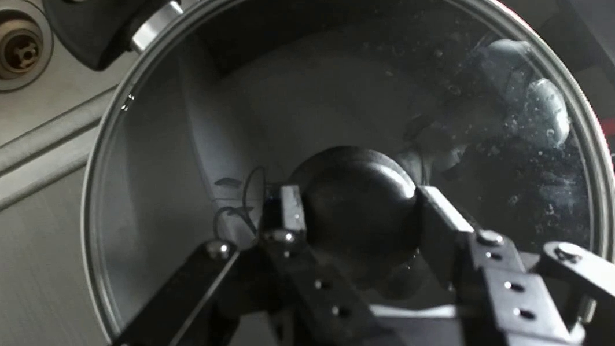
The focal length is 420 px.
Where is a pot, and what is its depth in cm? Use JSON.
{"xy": [345, 51], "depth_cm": 22.8}
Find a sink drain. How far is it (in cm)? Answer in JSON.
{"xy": [3, 40], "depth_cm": 52.4}
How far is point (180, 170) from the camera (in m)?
0.229
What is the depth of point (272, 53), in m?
0.231
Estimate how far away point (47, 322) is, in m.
0.313
